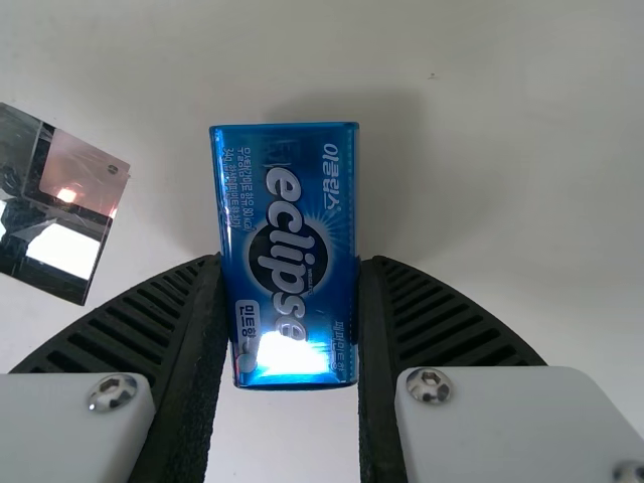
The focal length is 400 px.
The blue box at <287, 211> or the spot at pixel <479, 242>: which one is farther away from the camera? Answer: The spot at pixel <479, 242>, it's more distant.
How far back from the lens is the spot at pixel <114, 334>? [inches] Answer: Estimated at 3.2in.
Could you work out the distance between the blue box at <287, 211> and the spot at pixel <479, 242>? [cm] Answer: Close to 7.3cm.
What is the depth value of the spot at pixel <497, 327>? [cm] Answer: Looks like 8.2cm.
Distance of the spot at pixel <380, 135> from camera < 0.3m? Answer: yes
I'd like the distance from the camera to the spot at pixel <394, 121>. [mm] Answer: Estimated at 126mm.
